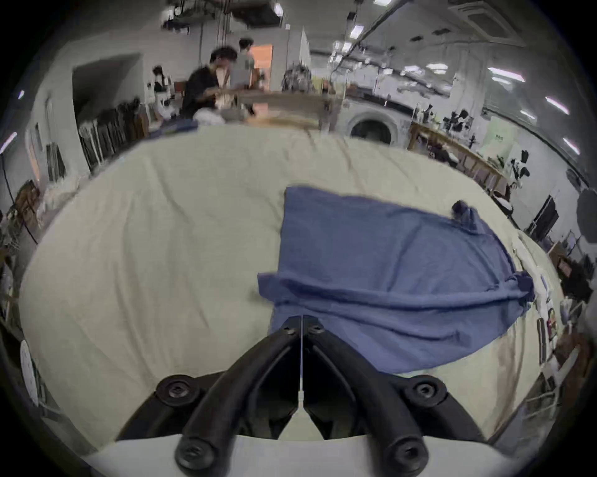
Measured from the camera, the spot at (247, 93) is 104.8 centimetres away.
The direct distance between the spot at (278, 94) and the spot at (369, 116) works out to 72.4 centimetres.
From the camera's viewpoint, the closer of the spot at (369, 116) and the spot at (168, 268) is the spot at (168, 268).
Measured point to point, the spot at (147, 235) and the spot at (168, 268) are 8.6 centimetres apart.
